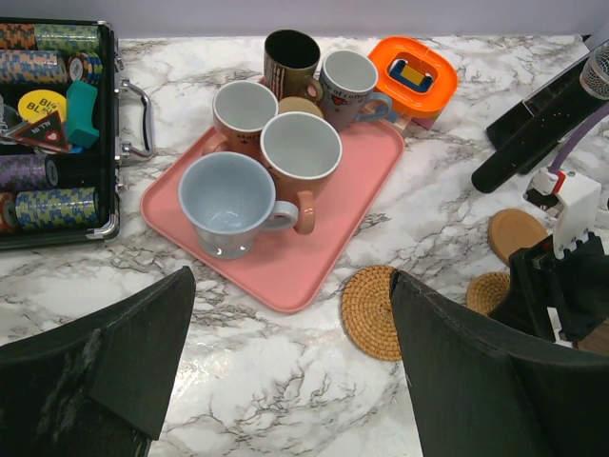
<question>Identify whether the pale blue cup located at <226, 202> is left or right of the gripper in the image.</question>
<answer>Left.</answer>
<question>Tell me how much farther the gripper must advance to line up with the grey cup located at <347, 85>.</question>
<answer>About 0.357 metres.</answer>
<question>Estimate the straight-line distance from the gripper tips to the pinkish-brown cup located at <302, 153>.</question>
<answer>About 0.268 metres.</answer>
<question>Does the black cup located at <290, 57> lie closer than 0.8 metres to the tips of the claw?</question>
<answer>Yes.</answer>
<question>Would a 0.08 metres advance of the TCP along its approach vector fall short of the pale blue cup located at <226, 202>?</question>
<answer>Yes.</answer>
